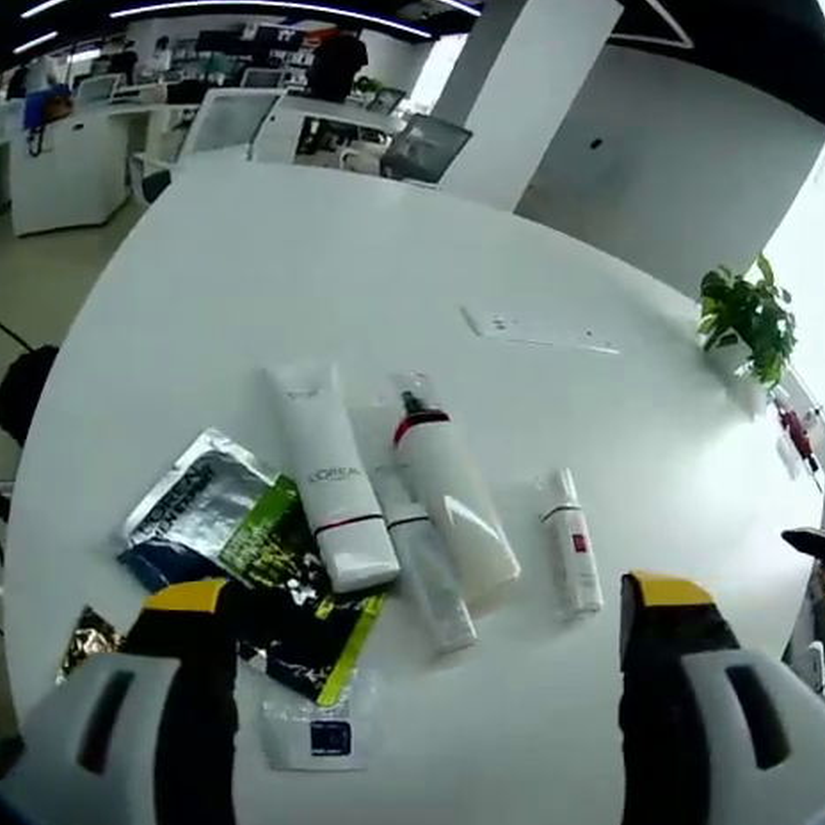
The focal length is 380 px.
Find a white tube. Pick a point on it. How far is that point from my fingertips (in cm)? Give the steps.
Where the fingertips would meet: at (424, 555), depth ≈ 12.4 cm
White tube: at (333, 473), depth ≈ 21.9 cm
Ahead = object depth − fingertip depth = 21.9 − 12.4 = 9.5 cm
Right of the fingertips ≈ -5.7 cm
Down from the fingertips ≈ -1.3 cm
Straight-line distance = √(ahead² + right² + down²) = √(9.5² + (-5.7)² + (-1.3)²) = 11.2 cm
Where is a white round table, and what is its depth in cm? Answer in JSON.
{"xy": [390, 251], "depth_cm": 50.6}
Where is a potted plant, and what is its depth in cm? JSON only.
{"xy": [745, 313], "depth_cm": 71.6}
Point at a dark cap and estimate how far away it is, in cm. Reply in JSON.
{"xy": [420, 408], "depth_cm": 27.2}
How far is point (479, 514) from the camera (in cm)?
22.7
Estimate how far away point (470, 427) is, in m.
0.329
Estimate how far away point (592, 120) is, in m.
2.418
